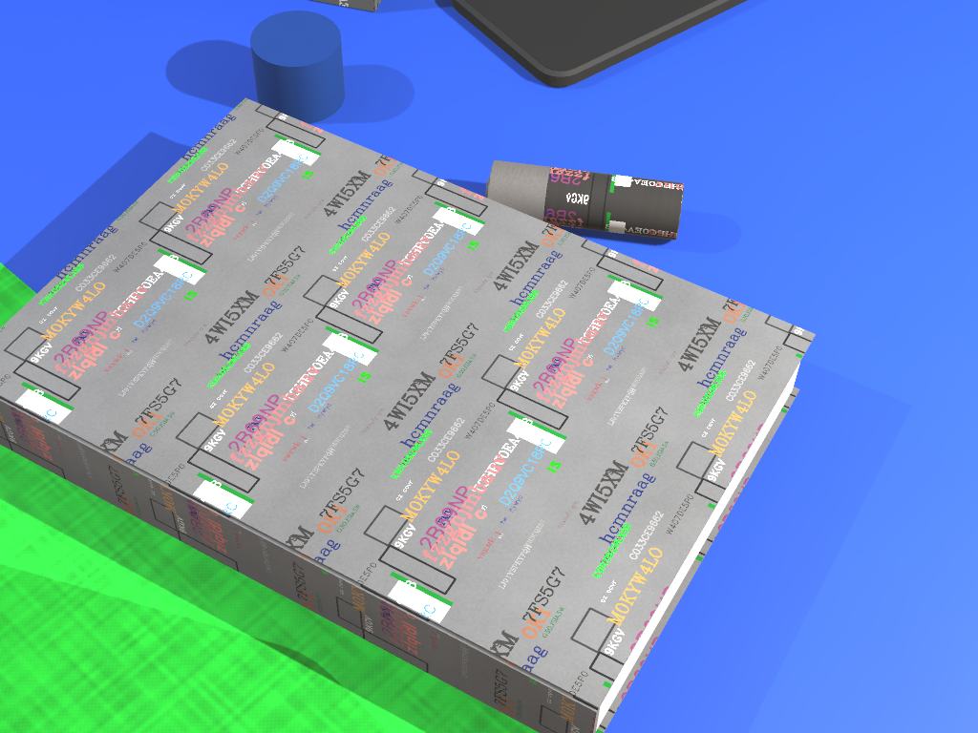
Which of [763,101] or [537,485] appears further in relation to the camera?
[763,101]

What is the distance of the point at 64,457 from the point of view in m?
0.46

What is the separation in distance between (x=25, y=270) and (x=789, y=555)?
0.28 m

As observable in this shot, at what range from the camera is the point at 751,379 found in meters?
0.47

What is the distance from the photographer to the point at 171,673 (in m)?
0.43

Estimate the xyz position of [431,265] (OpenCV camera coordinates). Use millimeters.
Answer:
(-19, -34, 496)

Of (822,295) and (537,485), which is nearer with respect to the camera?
(537,485)

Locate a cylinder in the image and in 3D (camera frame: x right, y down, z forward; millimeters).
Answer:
(299, 65), at (-72, -114, 565)

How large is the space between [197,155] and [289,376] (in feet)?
0.36

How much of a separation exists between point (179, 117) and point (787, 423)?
266 mm

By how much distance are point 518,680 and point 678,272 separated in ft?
0.62

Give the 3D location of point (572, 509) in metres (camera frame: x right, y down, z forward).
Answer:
(0.024, 0.042, 0.434)

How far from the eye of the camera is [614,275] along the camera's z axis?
0.49 m

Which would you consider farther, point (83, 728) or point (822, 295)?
point (822, 295)

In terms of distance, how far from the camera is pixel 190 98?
1.951 feet

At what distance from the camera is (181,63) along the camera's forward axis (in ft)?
2.00

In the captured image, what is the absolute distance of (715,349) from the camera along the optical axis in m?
0.47

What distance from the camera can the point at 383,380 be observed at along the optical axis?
0.46m
